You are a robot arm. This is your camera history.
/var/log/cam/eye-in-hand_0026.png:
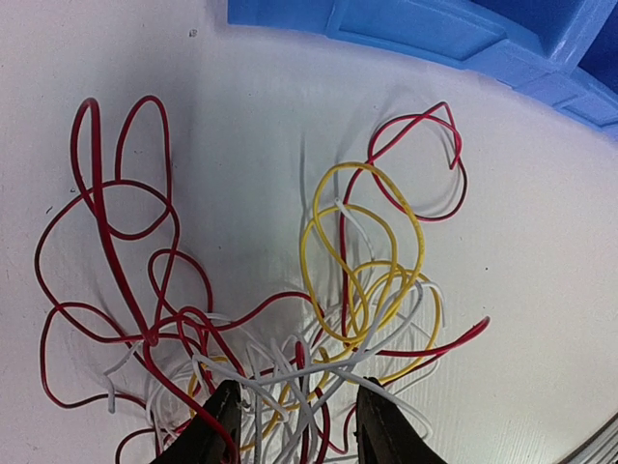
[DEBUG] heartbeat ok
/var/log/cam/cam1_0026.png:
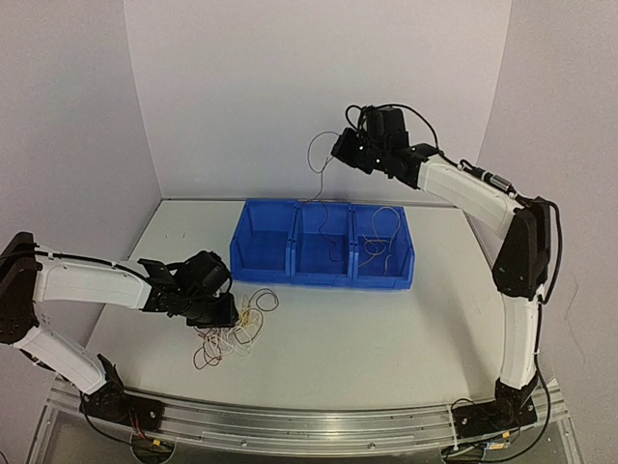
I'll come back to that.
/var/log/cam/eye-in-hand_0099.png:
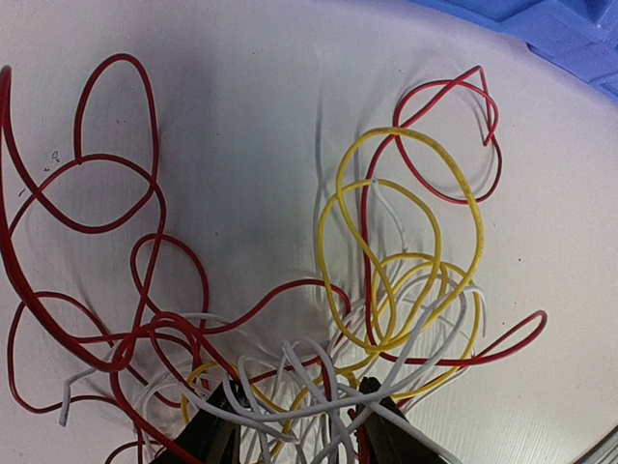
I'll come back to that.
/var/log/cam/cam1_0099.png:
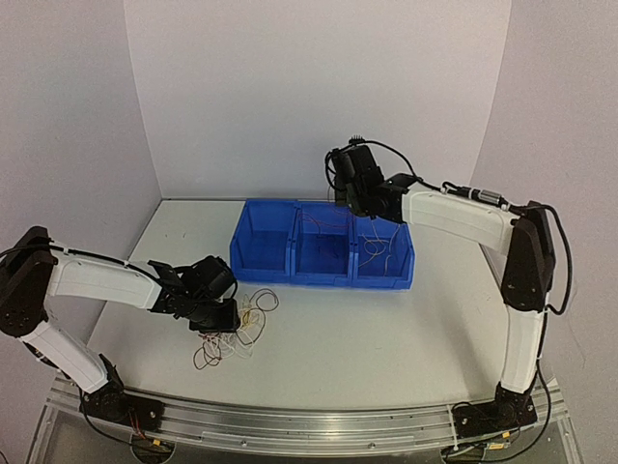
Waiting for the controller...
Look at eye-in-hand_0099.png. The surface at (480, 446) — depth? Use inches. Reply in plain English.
Close to 5.6 in.
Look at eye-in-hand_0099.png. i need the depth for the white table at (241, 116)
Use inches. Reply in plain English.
It's about 4.4 in away.
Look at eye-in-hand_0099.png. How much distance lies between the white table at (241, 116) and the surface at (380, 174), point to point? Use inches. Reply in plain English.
I'd say 2.2 in.
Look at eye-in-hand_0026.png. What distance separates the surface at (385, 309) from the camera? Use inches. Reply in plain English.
5.7 in or so.
